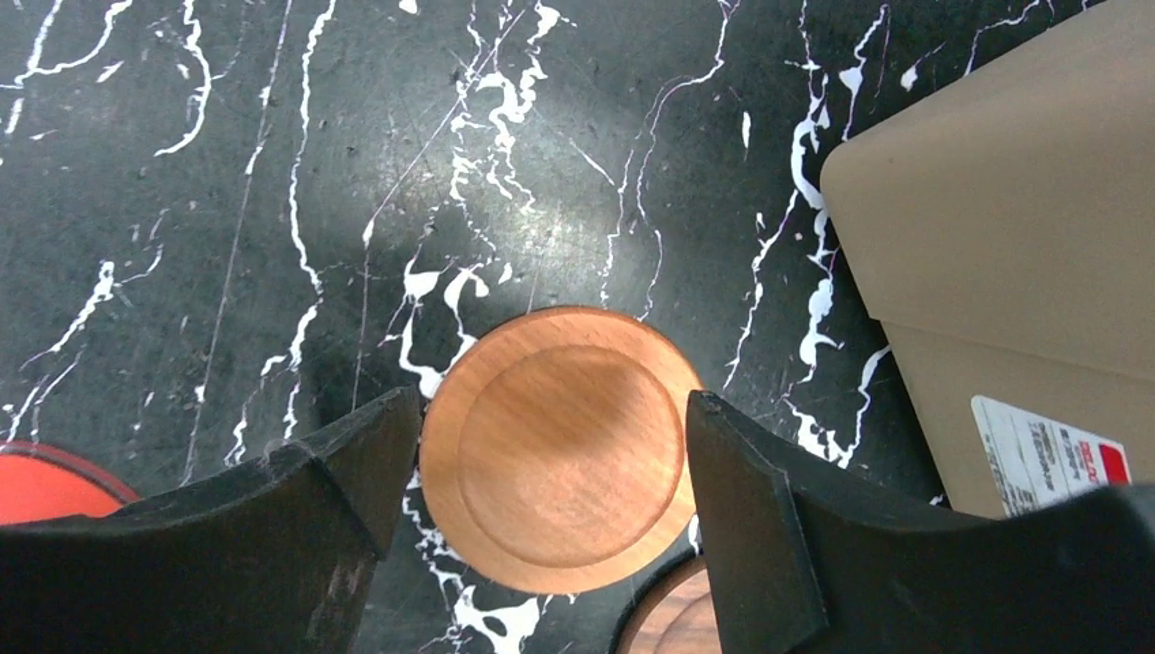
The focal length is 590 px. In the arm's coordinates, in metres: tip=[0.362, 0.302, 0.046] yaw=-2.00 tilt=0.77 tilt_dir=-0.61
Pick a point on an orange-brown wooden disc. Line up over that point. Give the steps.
Orange-brown wooden disc: at (555, 473)
Where the gripper would land: (536, 383)
Error right in the image ≈ 0.005 m
Error up in the image ≈ -0.028 m
Image right, in the arm's axes = (cos(yaw), sin(yaw)) = (cos(-2.00), sin(-2.00)) = (-0.416, -0.909)
Image up, in the arm's axes = (-sin(yaw), cos(yaw)) = (0.909, -0.416)
Move = error right × image right + error up × image up = 0.005 × (-0.416, -0.909) + (-0.028) × (0.909, -0.416) = (-0.028, 0.007) m
Target = tip + move = (0.362, 0.302) + (-0.028, 0.007) = (0.334, 0.309) m
Distance to move = √((-0.028)² + 0.007²) = 0.029 m
Already lined up (within 0.02 m)? 0.029 ≥ 0.02, so no
